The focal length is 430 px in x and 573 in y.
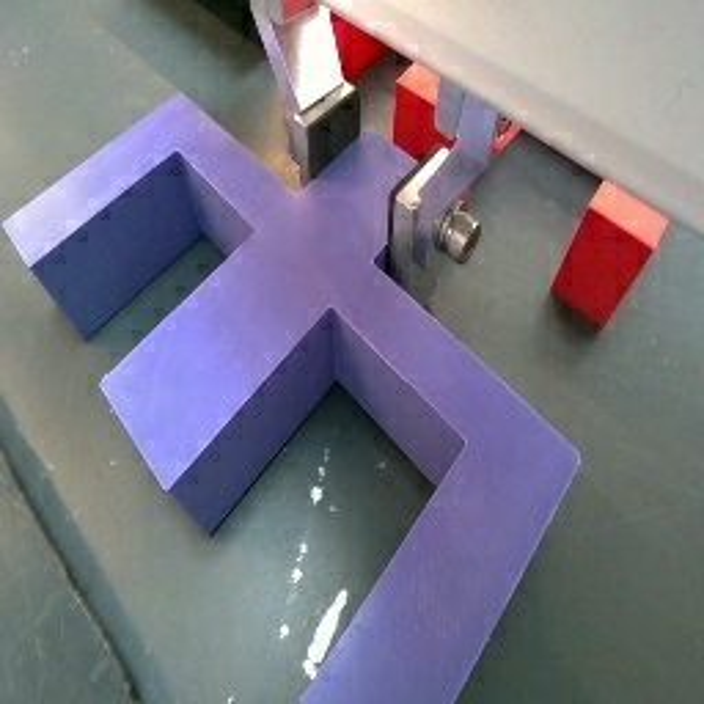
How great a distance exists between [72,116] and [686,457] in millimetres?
264

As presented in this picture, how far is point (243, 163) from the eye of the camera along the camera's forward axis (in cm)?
15.1

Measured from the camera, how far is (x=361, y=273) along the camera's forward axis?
12.9 centimetres

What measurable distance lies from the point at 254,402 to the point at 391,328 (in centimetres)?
4.1

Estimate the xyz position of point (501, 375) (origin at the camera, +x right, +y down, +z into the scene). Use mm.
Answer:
(51, 6, 139)

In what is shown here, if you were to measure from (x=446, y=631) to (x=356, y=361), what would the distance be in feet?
0.200

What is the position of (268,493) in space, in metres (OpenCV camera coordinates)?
(-0.022, 0.031, 0.126)

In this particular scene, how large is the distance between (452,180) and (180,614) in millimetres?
116

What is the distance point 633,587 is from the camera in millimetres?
113

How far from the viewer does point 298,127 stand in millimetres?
138

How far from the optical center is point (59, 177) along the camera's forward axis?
184 mm

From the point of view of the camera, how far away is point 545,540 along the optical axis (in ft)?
0.388

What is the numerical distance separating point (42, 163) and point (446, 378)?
189 millimetres

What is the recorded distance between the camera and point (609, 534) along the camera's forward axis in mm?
118

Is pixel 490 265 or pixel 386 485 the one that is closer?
pixel 386 485

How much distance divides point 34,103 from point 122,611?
0.192 meters

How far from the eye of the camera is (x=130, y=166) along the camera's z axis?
0.502ft

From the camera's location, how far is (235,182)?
147 mm

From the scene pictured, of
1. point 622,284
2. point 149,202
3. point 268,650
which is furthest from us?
point 149,202

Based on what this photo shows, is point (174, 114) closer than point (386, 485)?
No

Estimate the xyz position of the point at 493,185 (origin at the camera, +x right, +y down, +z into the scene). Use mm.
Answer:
(61, -51, 174)

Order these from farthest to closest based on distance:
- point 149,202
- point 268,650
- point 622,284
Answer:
point 149,202, point 622,284, point 268,650
